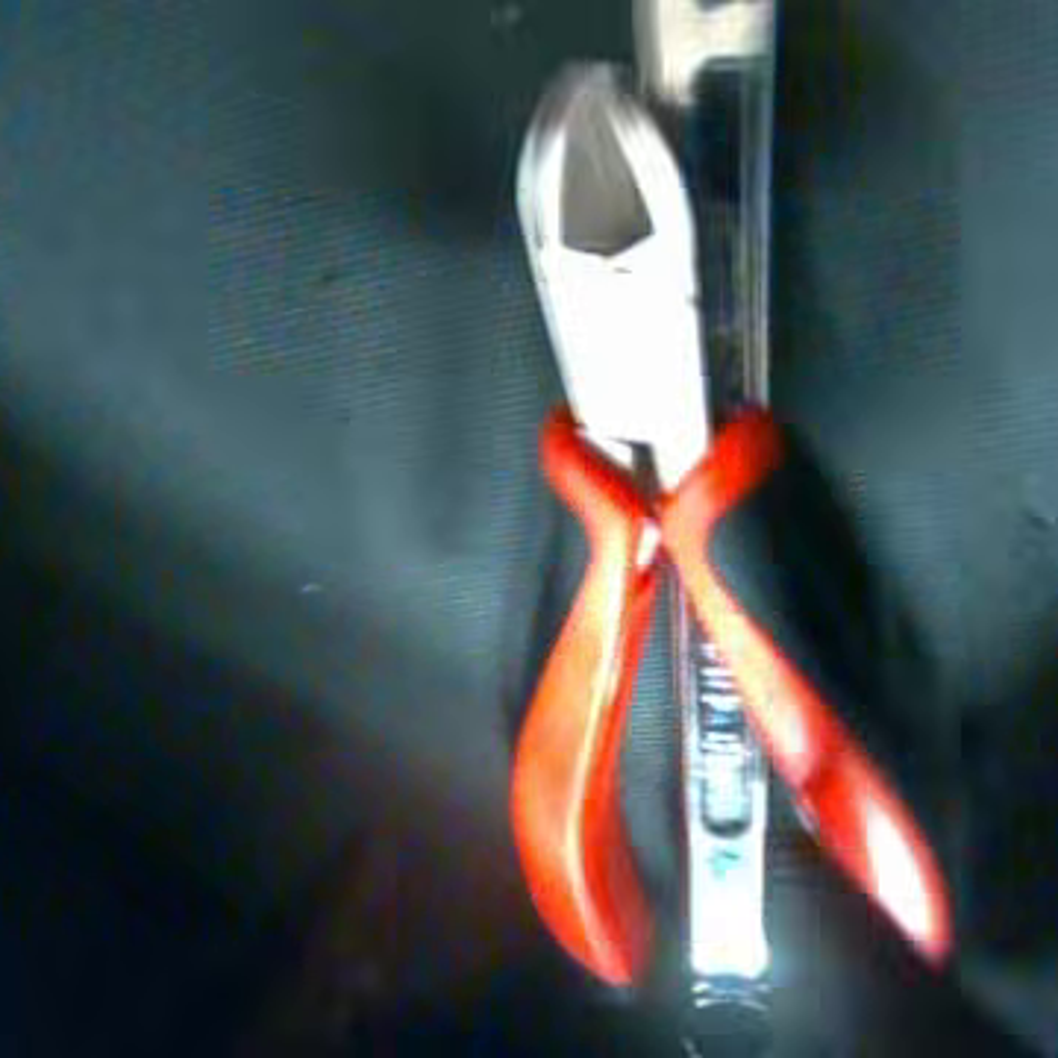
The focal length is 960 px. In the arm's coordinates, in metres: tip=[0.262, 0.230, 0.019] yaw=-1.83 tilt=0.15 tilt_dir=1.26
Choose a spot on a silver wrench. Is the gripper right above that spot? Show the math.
Silver wrench: at (739, 853)
Where the gripper would land: (597, 768)
Error right in the image ≈ 0.017 m
Error up in the image ≈ -0.017 m
Image right, in the arm's axes = (cos(yaw), sin(yaw)) = (cos(-1.83), sin(-1.83)) = (-0.256, -0.967)
Image up, in the arm's axes = (-sin(yaw), cos(yaw)) = (0.967, -0.256)
Move = error right × image right + error up × image up = 0.017 × (-0.256, -0.967) + (-0.017) × (0.967, -0.256) = (-0.021, -0.012) m
New position = tip + move = (0.262, 0.230) + (-0.021, -0.012) = (0.241, 0.218) m
Distance to move = √((-0.021)² + (-0.012)²) = 0.024 m
Lined up (within 0.02 m)? 0.024 ≥ 0.02, so no
